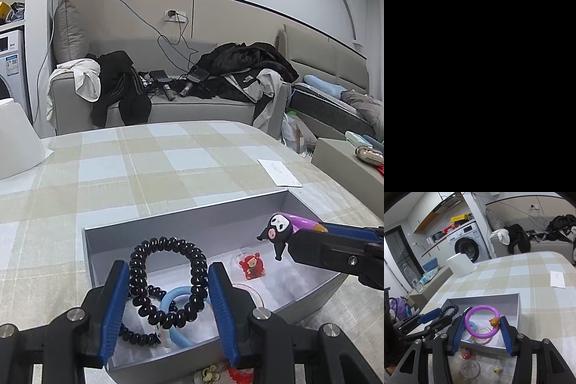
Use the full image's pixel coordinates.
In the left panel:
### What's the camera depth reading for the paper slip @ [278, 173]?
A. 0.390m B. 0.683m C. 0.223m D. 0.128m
A

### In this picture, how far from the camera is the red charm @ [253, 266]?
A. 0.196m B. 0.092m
A

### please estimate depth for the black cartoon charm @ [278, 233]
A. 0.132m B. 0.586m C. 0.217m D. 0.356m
A

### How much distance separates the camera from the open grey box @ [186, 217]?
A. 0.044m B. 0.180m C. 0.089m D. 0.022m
B

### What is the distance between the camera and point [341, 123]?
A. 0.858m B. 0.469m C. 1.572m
C

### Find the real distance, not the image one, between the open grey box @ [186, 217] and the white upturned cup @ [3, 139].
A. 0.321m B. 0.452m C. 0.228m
A

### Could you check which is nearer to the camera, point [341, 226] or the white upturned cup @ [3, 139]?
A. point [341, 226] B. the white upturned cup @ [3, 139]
A

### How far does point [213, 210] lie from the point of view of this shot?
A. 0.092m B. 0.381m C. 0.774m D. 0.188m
D

